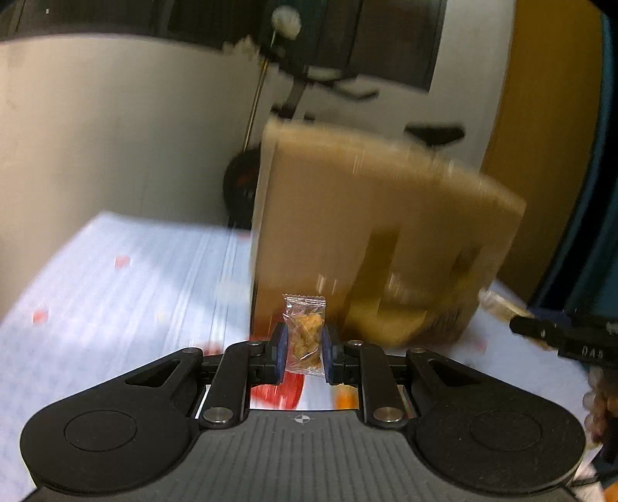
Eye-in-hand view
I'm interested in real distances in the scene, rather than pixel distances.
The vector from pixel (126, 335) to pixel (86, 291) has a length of 4.3 inches.
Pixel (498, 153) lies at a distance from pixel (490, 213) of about 20.2 inches.
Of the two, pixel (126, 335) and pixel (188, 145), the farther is pixel (188, 145).
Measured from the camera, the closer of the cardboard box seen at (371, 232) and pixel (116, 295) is the cardboard box seen at (371, 232).
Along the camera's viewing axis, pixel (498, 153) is 23.6 inches out.
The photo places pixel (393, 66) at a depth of 45.2 inches.
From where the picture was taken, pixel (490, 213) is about 10.3 inches away.
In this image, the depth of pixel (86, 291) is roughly 12.0 inches.
